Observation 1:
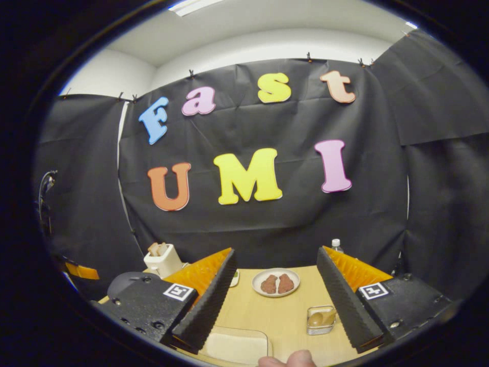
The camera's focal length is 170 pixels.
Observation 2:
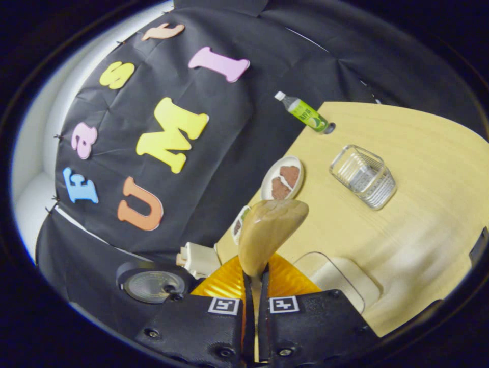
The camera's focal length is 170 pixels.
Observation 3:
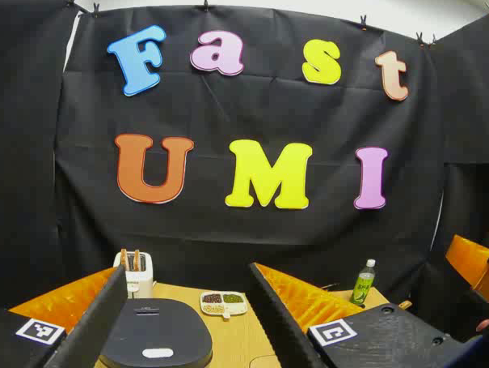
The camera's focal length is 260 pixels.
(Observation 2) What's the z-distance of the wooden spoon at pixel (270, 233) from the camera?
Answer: 84 mm
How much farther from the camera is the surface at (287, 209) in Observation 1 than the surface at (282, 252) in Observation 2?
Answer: 373 mm
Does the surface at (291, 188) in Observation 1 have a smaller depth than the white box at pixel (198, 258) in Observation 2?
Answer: no
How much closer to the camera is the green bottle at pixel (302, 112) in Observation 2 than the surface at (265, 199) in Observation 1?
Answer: 408 mm
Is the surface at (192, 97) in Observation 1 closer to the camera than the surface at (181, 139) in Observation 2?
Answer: no
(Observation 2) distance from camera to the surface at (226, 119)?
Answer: 699 mm
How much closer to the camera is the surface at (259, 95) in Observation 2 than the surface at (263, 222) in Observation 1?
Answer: 176 mm
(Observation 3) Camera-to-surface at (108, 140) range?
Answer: 892 mm
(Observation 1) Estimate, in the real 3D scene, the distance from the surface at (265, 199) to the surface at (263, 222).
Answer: 135 mm
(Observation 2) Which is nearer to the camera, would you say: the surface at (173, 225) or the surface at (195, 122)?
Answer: the surface at (195, 122)
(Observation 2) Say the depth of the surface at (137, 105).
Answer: 617 mm
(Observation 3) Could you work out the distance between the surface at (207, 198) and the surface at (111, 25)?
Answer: 968 mm
